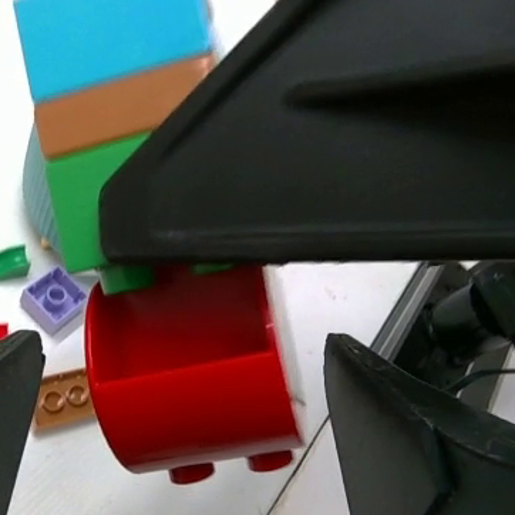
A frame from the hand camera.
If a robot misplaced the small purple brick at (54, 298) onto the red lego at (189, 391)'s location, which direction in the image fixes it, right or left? Left.
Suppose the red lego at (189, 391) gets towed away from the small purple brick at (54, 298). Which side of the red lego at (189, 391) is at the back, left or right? Left.
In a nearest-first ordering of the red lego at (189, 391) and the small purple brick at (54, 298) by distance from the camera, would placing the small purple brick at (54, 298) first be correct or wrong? Wrong.
